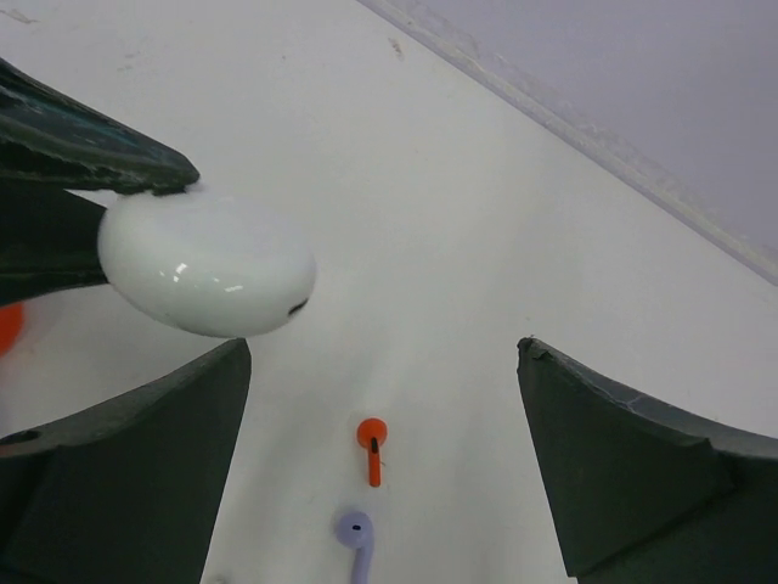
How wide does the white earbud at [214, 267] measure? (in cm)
Approximately 4.5 cm.
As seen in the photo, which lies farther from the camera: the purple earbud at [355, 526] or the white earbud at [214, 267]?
It's the purple earbud.
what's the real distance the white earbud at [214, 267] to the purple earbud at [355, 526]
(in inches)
I'd say 6.3 in.
